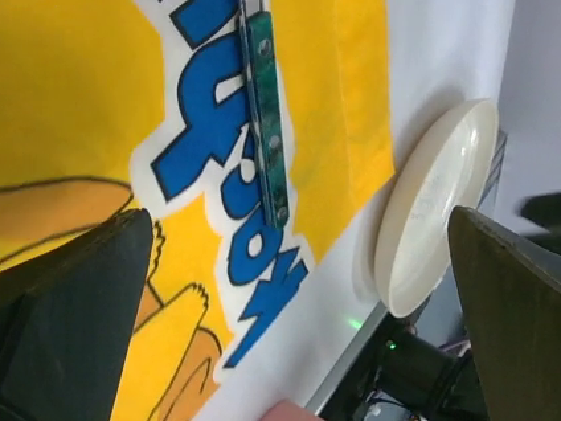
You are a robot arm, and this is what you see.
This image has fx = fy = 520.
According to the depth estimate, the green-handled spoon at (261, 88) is 204 millimeters from the camera.
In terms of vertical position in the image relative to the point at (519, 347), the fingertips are further up.
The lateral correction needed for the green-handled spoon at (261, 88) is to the left.
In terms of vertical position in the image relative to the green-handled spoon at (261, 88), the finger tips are further down.
